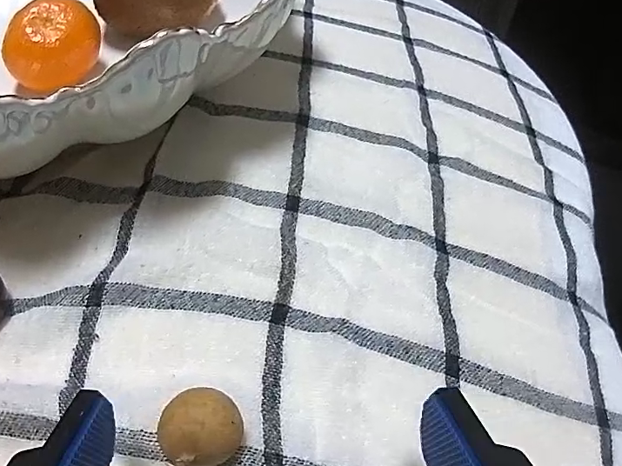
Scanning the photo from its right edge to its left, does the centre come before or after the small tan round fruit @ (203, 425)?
before
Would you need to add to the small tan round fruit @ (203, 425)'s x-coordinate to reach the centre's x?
yes
